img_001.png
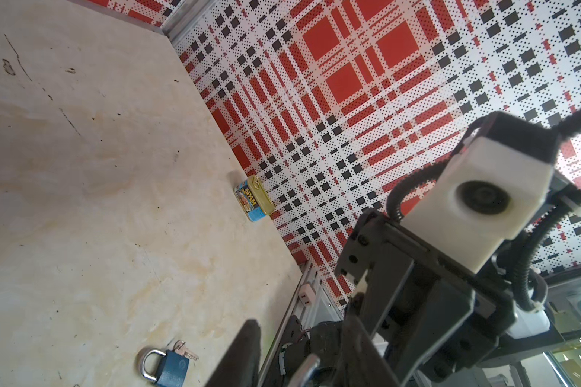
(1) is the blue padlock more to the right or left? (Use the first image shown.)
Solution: left
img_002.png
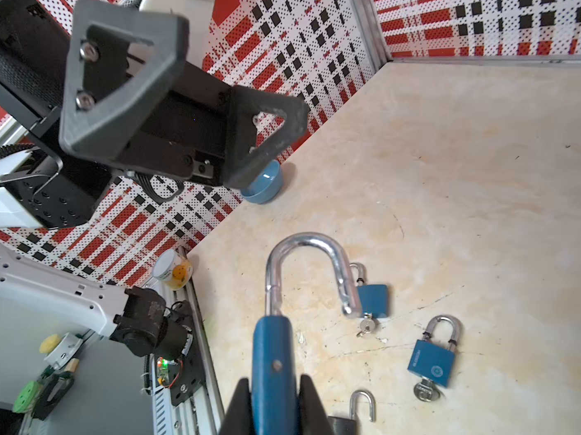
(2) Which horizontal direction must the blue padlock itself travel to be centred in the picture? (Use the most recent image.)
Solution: left
